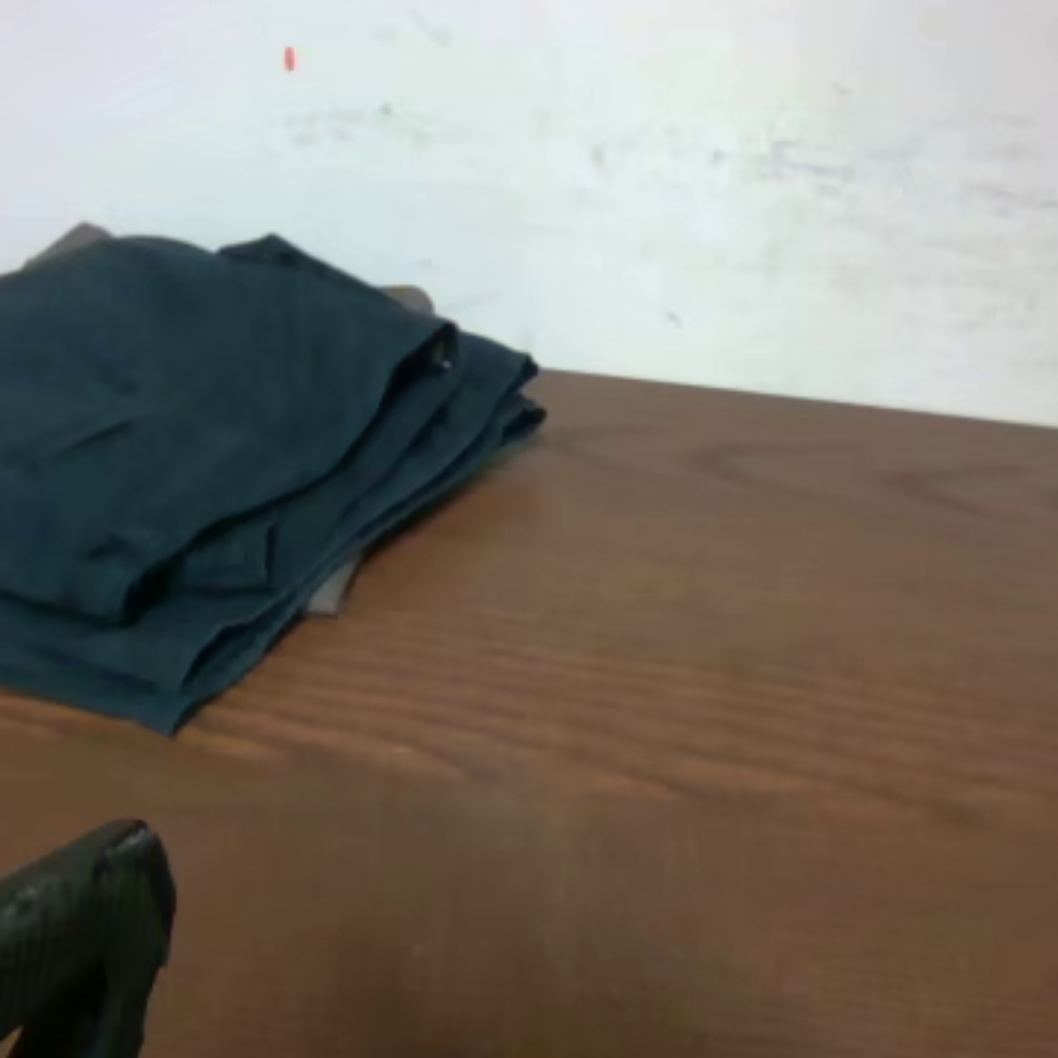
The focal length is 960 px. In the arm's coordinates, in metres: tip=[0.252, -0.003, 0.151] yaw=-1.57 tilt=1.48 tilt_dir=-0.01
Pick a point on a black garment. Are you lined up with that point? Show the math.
Black garment: pixel (54, 471)
Where the gripper would land if lowered vertically: below the picture
Error right in the picture ≈ -0.206 m
Error up in the picture ≈ 0.256 m
Picture right, in the arm's axes = (cos(yaw), sin(yaw)) = (cos(-1.57), sin(-1.57)) = (0.001, -1.000)
Picture up, in the arm's axes = (-sin(yaw), cos(yaw)) = (1.000, 0.001)
Move = error right * picture right + error up * picture up = -0.206 * (0.001, -1.000) + 0.256 * (1.000, 0.001) = (0.256, 0.206) m
New position = tip + move = (0.252, -0.003) + (0.256, 0.206) = (0.508, 0.203) m
Distance to move = sqrt(0.256^2 + 0.206^2) = 0.329 m
Lined up (within 0.02 m)? 0.329 >= 0.02, so no
